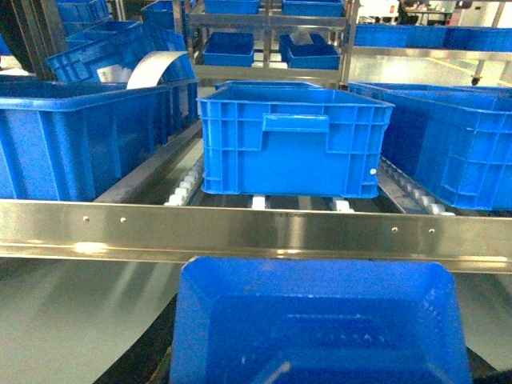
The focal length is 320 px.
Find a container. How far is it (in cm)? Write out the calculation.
Pixel: (308, 142)
Edges: (203, 139), (380, 144)
Apparent size = √((380 - 203)² + (144 - 139)²) = 177 px
Actual size ≈ 29.6 cm
Distance from the camera = focal length × actual size / apparent size = 320 × 29.6 / 177 = 53.5 cm
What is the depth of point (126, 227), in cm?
49.8
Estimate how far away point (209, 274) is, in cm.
7.8
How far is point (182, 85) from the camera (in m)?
1.045
